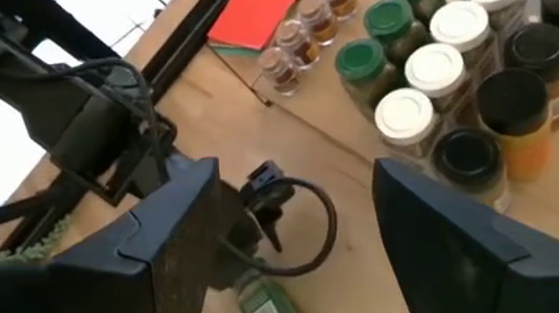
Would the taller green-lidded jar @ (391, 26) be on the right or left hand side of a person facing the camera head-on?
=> left
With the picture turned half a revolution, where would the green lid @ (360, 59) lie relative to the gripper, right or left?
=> left
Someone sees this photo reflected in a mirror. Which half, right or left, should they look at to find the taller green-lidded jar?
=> left
